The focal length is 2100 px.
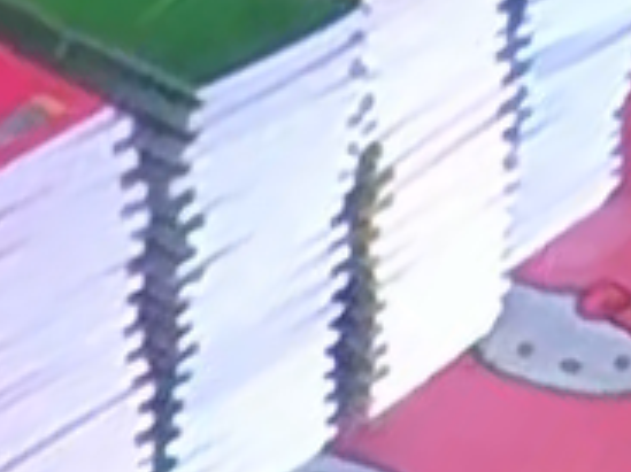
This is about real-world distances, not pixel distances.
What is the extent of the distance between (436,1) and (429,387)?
0.166 meters

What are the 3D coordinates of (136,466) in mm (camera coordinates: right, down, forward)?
(-62, 79, 721)

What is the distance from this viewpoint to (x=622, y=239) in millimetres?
936

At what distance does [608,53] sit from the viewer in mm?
879

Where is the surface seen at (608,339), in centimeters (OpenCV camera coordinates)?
(12.1, 4.3, 87.9)

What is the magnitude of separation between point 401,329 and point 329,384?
0.125 ft

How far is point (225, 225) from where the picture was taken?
69.7 centimetres

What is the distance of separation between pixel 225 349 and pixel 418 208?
0.362ft

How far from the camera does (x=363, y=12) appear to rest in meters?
0.715

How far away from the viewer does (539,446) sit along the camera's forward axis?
827mm

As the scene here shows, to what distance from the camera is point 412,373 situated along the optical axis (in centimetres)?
83.5

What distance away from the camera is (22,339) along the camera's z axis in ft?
2.132

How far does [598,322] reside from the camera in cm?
88.7

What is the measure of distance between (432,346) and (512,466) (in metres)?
0.060

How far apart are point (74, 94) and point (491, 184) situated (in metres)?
0.244

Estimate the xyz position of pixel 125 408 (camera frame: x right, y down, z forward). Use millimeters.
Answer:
(-64, 58, 708)

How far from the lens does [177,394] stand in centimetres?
72.6
